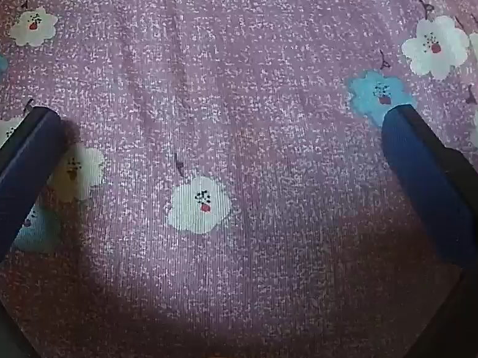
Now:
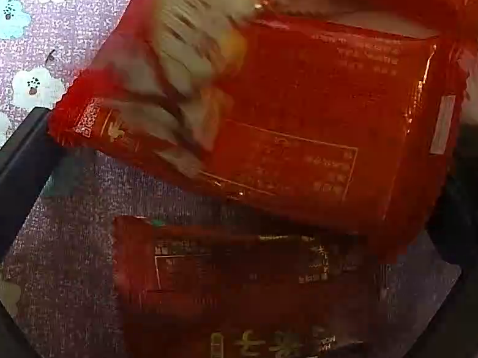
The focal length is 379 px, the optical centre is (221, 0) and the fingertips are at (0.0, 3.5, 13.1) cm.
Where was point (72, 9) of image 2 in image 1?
[50, 54]
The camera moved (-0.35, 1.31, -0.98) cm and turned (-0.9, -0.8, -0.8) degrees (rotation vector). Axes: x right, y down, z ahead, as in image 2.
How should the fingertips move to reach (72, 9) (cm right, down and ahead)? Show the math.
Same point in image 1: (50, 54)
Lens distortion: too large to triangulate
Estimated depth ≈ 13.6 cm
Right of the camera ≈ -5.7 cm
Down from the camera ≈ 0.3 cm
From the fingertips = (right, down, depth) − fingertips = (-5.7, 0.3, 13.6) − (0.0, 3.5, 13.1) = (-5.7, -3.2, 0.5) cm
If I closed now, would that point be between the fingertips? no
